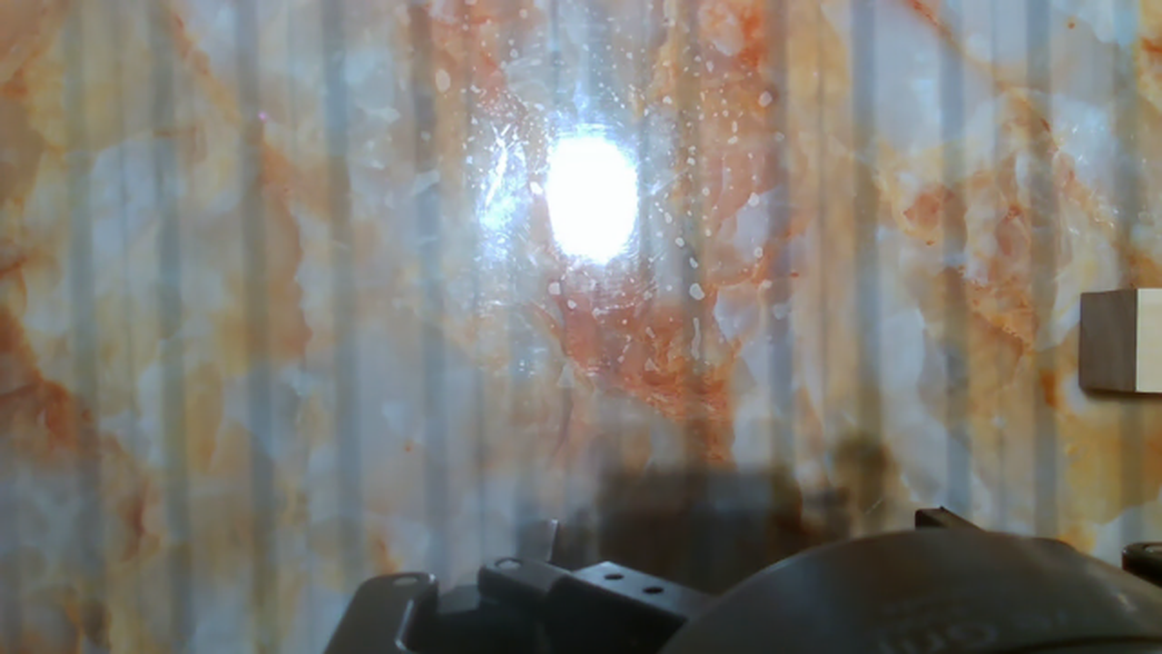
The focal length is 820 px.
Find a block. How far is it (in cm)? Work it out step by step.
Pixel: (1119, 356)
Opposite edges: (1120, 291), (1120, 391)
Size in the image = 391 - 291 = 100 px
Actual size: about 4.8 cm
Distance from the camera = focal length * actual size / size in the image = 820 * 4.8 / 100 = 39.4 cm
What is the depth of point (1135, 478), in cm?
43.0
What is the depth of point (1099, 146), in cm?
42.6
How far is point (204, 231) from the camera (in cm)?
42.9
